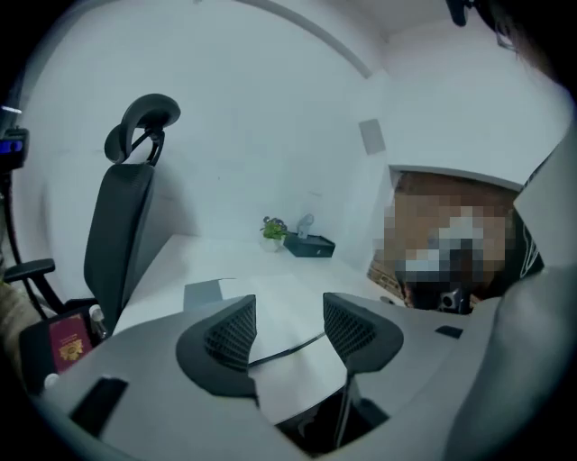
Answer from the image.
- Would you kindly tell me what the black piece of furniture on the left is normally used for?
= Sitting on
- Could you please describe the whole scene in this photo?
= A wide, round-edged view shows a plain white room with a long white surface, seen past the two dark ribbed jaws of a gripper. A black office chair with a headrest stands on the left, with a dark red booklet bearing a gold emblem on its seat. A small green plant and a dark box sit toward the back, and part of the right side is pixelated.
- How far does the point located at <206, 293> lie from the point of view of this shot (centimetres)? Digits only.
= 25.8
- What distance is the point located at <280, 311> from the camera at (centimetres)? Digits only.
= 27.3
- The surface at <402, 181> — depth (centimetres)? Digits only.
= 74.6
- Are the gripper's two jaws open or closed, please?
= Open
